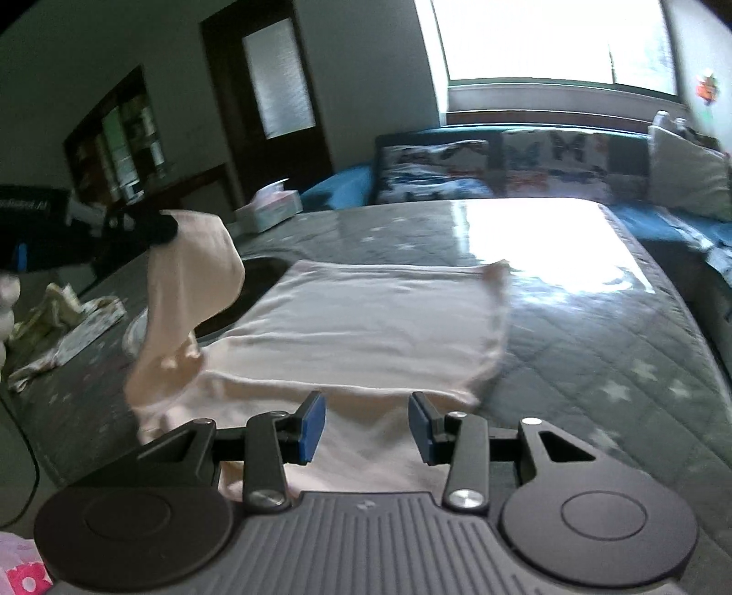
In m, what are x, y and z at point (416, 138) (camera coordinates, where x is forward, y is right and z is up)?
(1.788, 0.294, 1.052)

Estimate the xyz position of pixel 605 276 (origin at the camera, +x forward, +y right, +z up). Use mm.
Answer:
(317, 274, 47)

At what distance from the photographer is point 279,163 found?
245.0 centimetres

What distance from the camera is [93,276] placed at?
3.354m

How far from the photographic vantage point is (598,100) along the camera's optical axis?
169.1 cm

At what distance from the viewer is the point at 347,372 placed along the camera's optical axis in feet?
0.893

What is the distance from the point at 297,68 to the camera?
83.76 inches

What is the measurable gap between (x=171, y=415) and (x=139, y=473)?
222 millimetres

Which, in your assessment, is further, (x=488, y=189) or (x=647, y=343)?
(x=488, y=189)

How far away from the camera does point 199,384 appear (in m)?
0.277

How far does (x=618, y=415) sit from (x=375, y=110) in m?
2.166

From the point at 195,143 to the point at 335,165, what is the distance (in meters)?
1.339

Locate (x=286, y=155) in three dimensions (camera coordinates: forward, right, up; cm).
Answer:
(239.8, -63.0, 127.0)

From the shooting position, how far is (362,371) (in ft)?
0.885

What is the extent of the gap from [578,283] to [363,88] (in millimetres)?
2045

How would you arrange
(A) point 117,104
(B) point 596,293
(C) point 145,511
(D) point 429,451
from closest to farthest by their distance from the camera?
1. (C) point 145,511
2. (D) point 429,451
3. (B) point 596,293
4. (A) point 117,104

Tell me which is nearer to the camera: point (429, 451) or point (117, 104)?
point (429, 451)

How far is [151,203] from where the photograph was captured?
2507 millimetres

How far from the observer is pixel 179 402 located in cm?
26.0

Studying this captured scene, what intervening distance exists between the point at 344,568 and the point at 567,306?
0.326m

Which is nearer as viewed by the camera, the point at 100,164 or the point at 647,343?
the point at 647,343

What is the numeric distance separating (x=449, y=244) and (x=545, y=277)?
0.154 m

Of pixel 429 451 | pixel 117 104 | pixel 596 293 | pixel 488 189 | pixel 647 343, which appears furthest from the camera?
pixel 117 104
